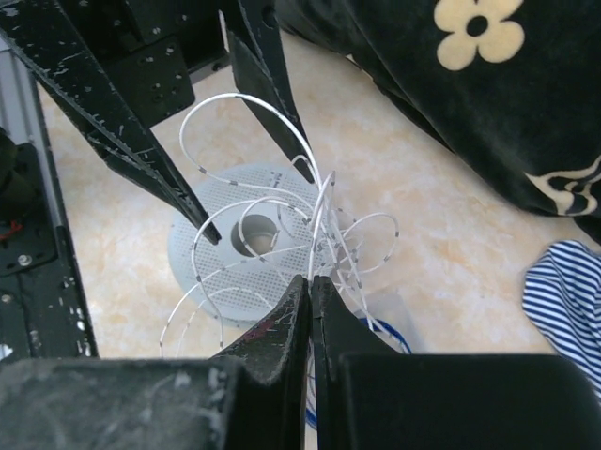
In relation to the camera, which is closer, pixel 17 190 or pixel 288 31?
pixel 17 190

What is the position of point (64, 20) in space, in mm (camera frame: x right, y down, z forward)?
(-82, -72, 146)

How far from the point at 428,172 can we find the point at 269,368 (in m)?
0.562

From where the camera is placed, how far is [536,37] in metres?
0.411

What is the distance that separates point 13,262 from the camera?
53.3cm

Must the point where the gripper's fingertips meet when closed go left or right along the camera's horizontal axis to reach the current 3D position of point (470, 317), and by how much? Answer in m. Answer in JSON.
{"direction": "right", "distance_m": 0.208}

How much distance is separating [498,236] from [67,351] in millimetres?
565

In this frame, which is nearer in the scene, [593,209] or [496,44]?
[496,44]

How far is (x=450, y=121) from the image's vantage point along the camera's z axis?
524mm

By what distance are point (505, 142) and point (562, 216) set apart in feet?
0.458

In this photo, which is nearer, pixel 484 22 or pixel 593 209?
pixel 484 22

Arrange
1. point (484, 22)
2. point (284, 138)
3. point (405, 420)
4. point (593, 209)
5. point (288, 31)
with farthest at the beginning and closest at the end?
1. point (288, 31)
2. point (593, 209)
3. point (484, 22)
4. point (284, 138)
5. point (405, 420)

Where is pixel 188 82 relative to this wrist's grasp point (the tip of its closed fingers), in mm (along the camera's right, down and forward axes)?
(-64, -97, 69)

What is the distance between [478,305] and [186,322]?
36.6 cm

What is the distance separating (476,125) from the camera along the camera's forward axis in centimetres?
50.4

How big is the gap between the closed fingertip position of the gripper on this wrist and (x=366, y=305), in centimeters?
37.0

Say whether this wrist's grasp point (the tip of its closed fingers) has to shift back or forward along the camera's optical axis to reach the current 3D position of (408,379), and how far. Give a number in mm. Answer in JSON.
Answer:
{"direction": "back", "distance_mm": 116}

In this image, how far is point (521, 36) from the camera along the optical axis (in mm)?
419

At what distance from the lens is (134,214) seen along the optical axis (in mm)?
570

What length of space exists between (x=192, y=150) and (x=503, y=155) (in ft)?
1.419

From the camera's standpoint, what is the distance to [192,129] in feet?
2.064

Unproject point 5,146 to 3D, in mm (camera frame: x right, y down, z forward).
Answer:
(-341, -91, 488)

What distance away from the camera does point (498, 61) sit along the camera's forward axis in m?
0.443

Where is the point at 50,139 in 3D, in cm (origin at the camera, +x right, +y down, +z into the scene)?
(-37.4, -12.9, 62.8)

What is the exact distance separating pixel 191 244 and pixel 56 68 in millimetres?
335

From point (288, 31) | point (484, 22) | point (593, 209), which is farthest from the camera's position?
point (288, 31)

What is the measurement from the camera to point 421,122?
2.003 ft
